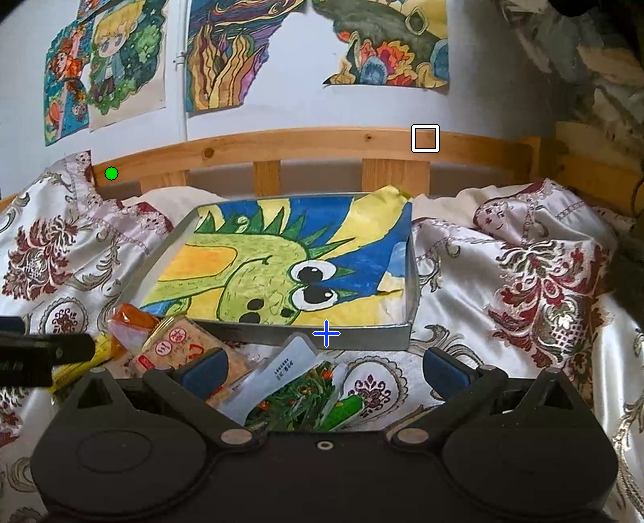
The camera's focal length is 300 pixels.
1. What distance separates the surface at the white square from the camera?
429mm
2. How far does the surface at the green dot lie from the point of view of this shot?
495mm
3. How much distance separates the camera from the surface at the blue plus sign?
245mm
